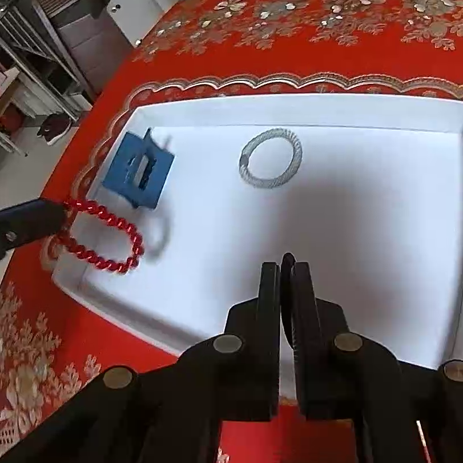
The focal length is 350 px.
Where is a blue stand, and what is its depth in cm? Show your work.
Location: (137, 172)
Endpoints: (127, 199), (153, 140)
Apparent size = √((153 - 127)² + (199 - 140)²) = 64 px
Physical size ≈ 6.0 cm
Distance = focal length · physical size / apparent size = 350 · 6.0 / 64 = 32.8 cm
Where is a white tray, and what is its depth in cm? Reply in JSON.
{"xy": [382, 208], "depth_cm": 24.1}
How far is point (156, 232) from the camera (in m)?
0.301
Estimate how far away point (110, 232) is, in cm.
32.4
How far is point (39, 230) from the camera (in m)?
0.163
